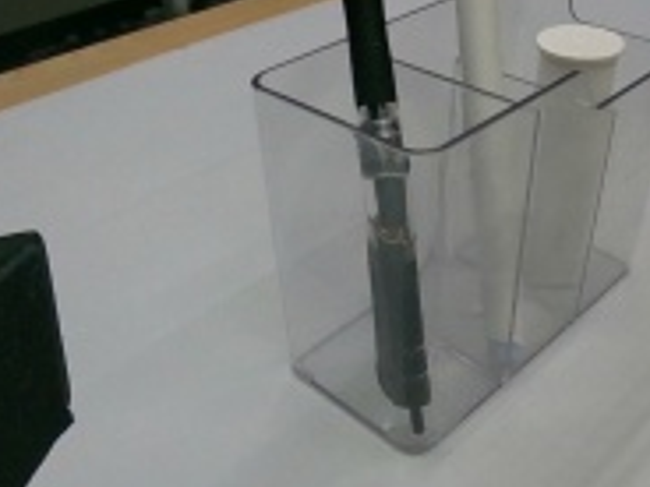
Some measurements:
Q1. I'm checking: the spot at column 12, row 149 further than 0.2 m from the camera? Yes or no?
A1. Yes.

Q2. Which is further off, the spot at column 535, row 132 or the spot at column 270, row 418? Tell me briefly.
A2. The spot at column 270, row 418 is deeper.

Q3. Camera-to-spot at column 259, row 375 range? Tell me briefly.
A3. I'd say 0.255 m.

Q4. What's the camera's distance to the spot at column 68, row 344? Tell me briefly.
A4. Estimated at 0.276 m.

